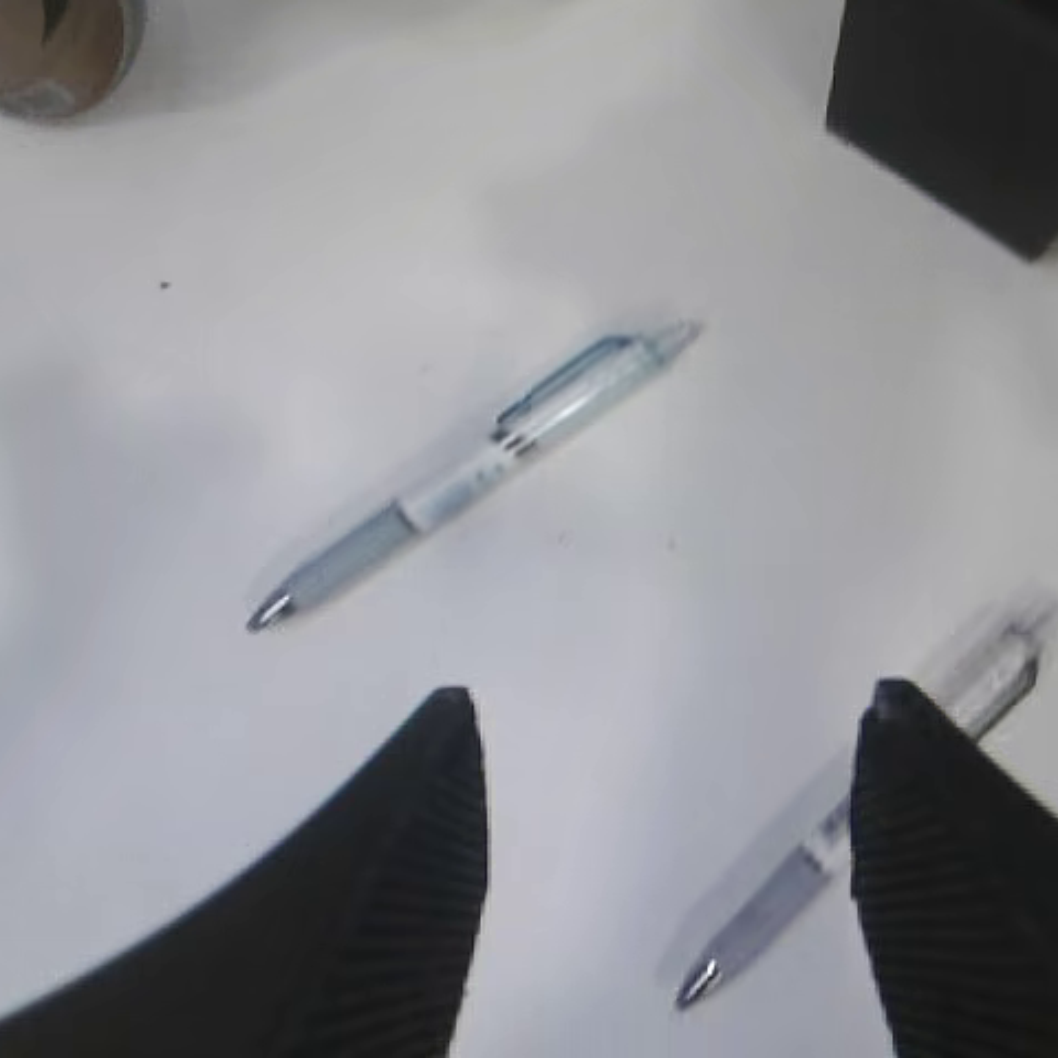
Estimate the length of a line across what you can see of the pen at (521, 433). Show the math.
True size ≈ 14.8 cm
Endpoints: (250, 630), (673, 324)
Apparent size = √((673 - 250)² + (630 - 324)²) = 522 px
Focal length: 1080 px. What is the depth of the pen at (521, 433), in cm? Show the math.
Distance = focal length × true size / apparent size = 1080 × 14.8 / 522 = 30.6 cm
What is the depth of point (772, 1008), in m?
0.293
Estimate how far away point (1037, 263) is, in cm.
30.0
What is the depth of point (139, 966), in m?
0.070
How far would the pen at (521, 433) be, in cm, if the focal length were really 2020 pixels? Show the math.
Distance = focal length × true size / apparent size = 2020 × 14.8 / 522 = 57.3 cm
